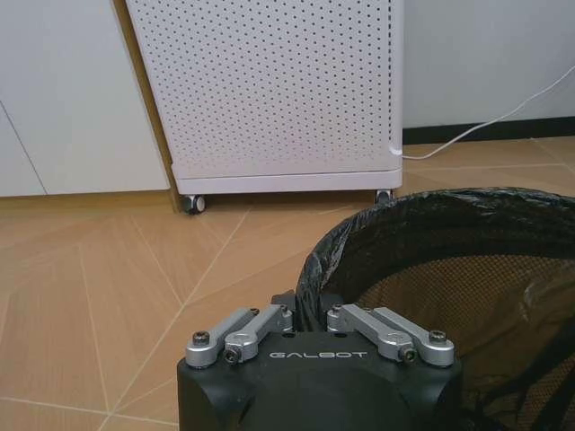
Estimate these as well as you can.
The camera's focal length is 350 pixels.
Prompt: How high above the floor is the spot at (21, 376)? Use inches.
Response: 0.0

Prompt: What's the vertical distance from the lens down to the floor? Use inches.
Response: 15.5

